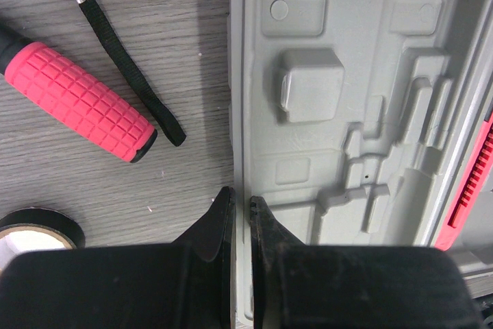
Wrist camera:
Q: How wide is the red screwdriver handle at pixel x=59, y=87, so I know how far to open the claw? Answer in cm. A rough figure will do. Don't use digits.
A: two centimetres
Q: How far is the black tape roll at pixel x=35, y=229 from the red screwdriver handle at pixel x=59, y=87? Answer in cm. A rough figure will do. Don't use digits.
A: seven centimetres
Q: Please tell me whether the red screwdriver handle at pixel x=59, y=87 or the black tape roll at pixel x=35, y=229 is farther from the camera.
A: the black tape roll
